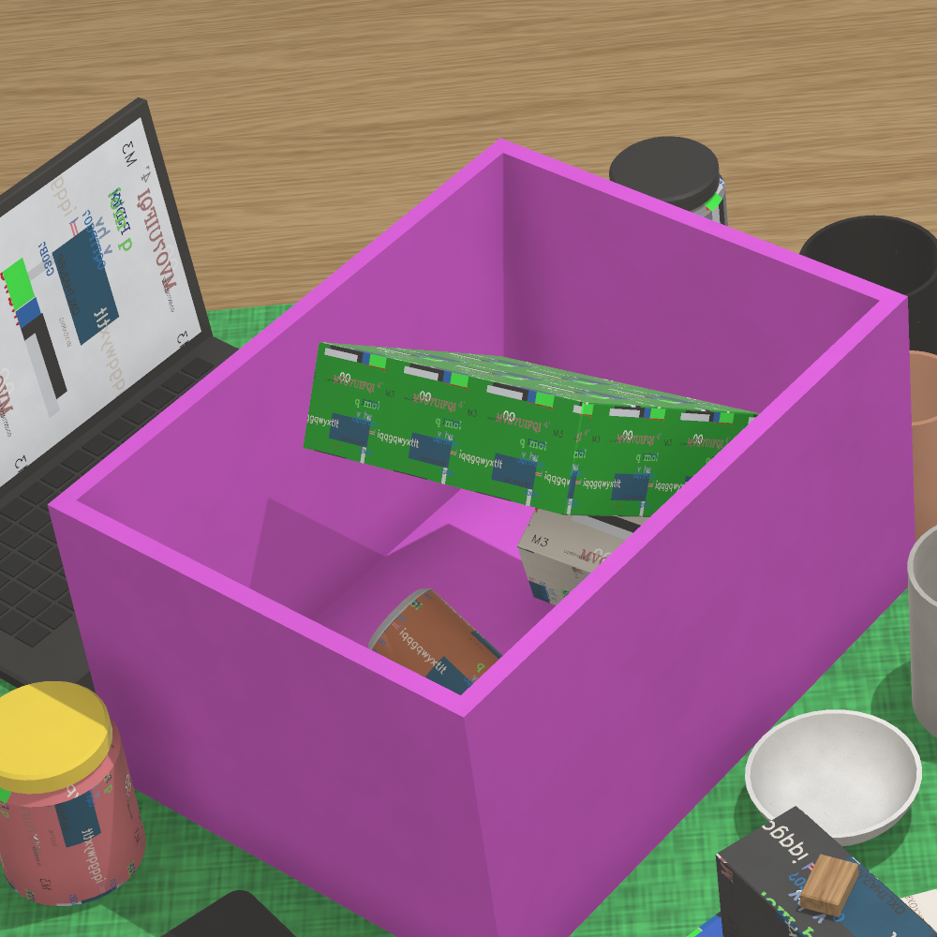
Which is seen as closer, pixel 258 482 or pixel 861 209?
pixel 258 482

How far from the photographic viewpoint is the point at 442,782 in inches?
69.22

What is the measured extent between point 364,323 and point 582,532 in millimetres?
182

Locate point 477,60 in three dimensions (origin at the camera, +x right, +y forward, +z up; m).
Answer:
(0.011, 4.098, 0.495)

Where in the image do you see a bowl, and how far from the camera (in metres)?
[836, 773], 1.944 metres

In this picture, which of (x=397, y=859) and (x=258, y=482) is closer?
(x=397, y=859)

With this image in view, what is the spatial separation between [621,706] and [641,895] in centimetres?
12.9

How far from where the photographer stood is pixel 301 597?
207.1 cm

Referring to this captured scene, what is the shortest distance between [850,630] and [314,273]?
6.124 ft

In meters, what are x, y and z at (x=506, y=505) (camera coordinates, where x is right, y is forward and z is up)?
(0.024, 2.151, -0.024)

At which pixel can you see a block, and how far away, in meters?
(829, 885), 1.699 meters

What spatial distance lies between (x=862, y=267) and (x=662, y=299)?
0.635 feet

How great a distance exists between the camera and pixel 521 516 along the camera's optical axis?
2.14 m

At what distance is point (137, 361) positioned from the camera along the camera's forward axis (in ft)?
7.40

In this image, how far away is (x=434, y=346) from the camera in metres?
2.09

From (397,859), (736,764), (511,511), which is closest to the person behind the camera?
(397,859)

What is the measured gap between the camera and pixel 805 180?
3843mm

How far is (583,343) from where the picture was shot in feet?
6.98

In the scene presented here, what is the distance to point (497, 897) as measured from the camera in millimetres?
1799
